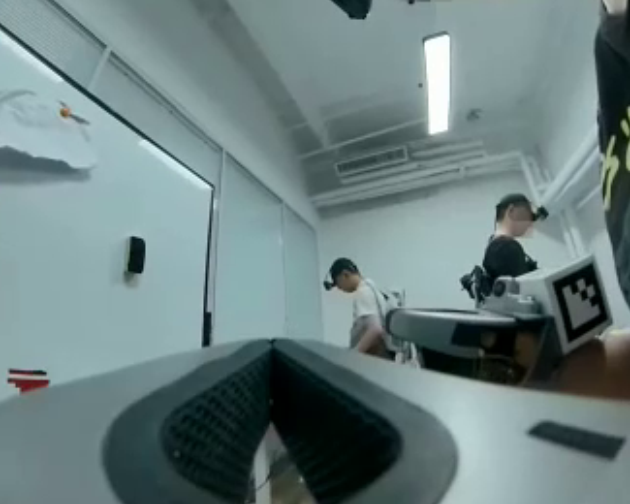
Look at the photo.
Seen from the camera, of the spot at pixel (x=31, y=249) and the spot at pixel (x=212, y=8) the further one is the spot at pixel (x=212, y=8).
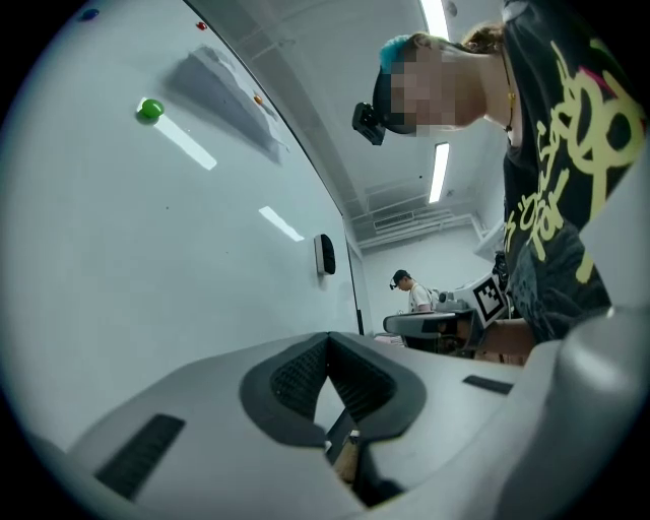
Seen from the camera, of the spot at pixel (x=398, y=245) and the spot at pixel (x=346, y=156) the further one is the spot at pixel (x=398, y=245).
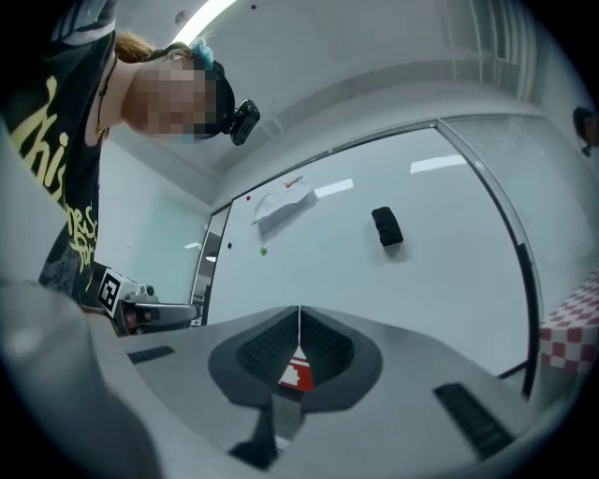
Seen from the camera, of the spot at pixel (x=233, y=221) and the spot at pixel (x=211, y=208) the further one is the spot at pixel (x=211, y=208).
